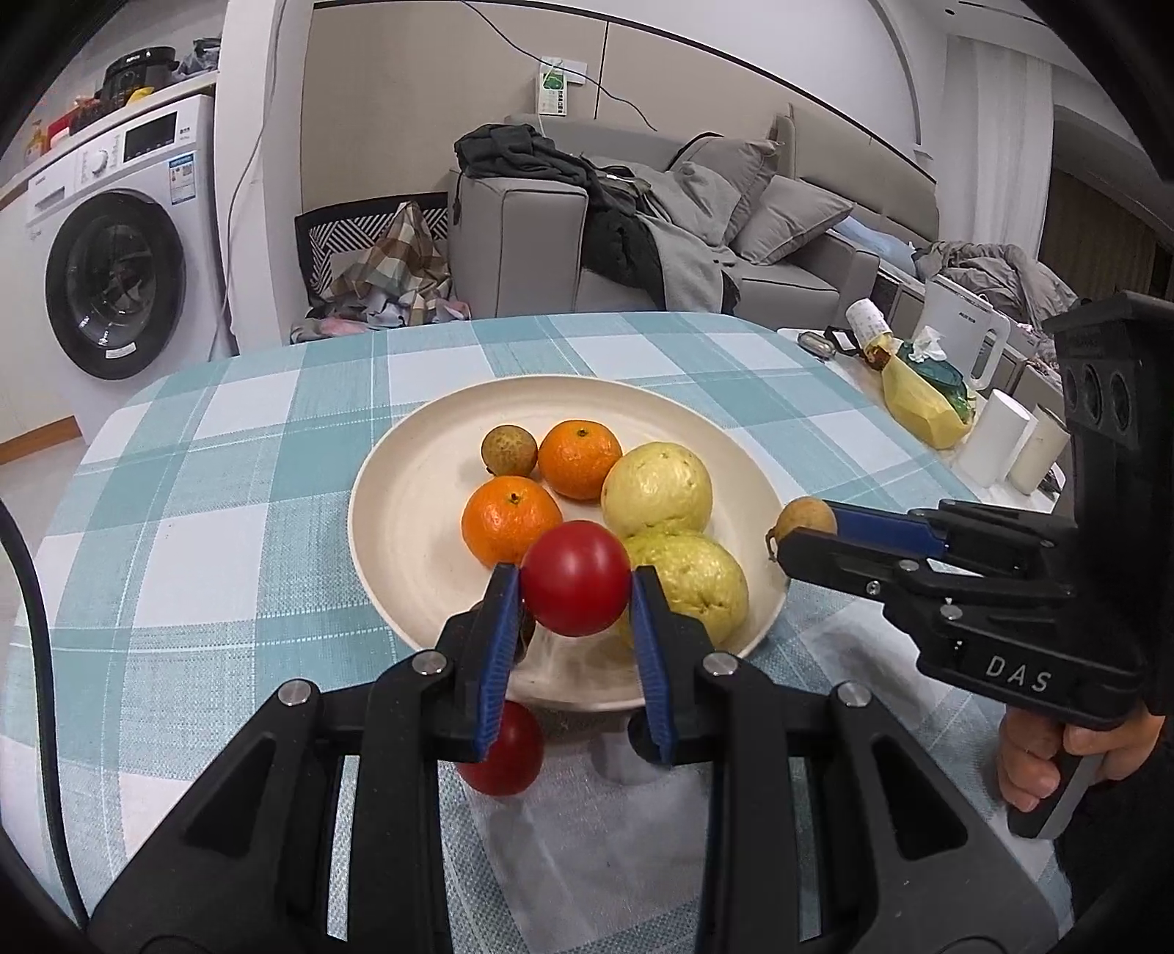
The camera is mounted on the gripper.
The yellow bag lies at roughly 47.8 cm from the camera.
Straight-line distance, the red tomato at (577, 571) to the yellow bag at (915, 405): 59.4 cm.
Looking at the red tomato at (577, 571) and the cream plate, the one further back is the cream plate.
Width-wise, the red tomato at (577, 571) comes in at 3.0 cm.
